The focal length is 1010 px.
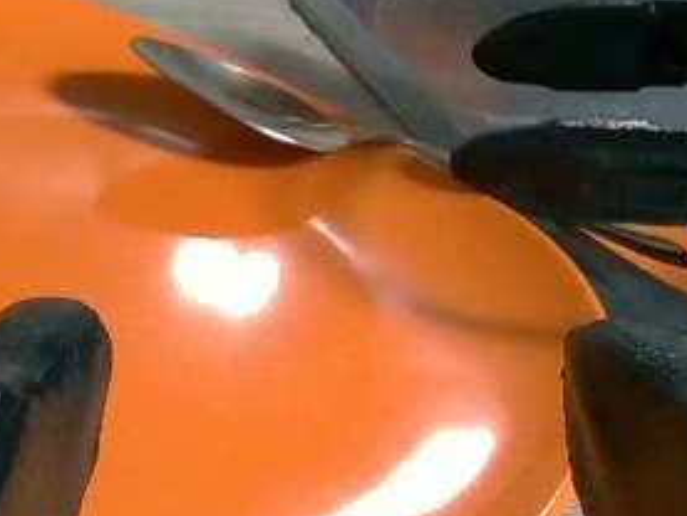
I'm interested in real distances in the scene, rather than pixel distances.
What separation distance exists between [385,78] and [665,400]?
30.1 centimetres

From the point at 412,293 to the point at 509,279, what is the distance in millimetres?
25

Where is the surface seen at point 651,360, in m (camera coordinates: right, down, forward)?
(0.026, 0.009, 0.090)

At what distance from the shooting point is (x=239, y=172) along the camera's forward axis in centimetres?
27.2

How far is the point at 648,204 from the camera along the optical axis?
0.266 meters

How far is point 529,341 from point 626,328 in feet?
0.480

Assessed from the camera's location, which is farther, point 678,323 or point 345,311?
point 678,323

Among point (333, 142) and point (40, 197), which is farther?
point (333, 142)

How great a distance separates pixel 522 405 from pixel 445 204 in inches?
2.82

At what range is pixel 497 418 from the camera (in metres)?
0.220

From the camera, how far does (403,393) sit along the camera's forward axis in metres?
0.222

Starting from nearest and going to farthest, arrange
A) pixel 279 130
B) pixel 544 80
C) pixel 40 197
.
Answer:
pixel 40 197
pixel 279 130
pixel 544 80

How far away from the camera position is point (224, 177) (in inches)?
10.55

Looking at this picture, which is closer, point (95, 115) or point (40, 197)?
point (40, 197)

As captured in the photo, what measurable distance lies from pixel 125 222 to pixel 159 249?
1.2 cm

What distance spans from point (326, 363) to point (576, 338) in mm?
124

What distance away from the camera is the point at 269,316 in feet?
0.754

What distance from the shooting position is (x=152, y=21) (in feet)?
1.138

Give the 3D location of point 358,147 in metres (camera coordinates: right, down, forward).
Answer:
(0.003, -0.031, 0.289)

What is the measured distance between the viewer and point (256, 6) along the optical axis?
0.391 meters

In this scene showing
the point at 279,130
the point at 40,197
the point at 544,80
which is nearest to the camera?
the point at 40,197

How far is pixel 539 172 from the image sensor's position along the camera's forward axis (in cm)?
27.0

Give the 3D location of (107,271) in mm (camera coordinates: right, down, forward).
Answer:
(-54, 3, 223)
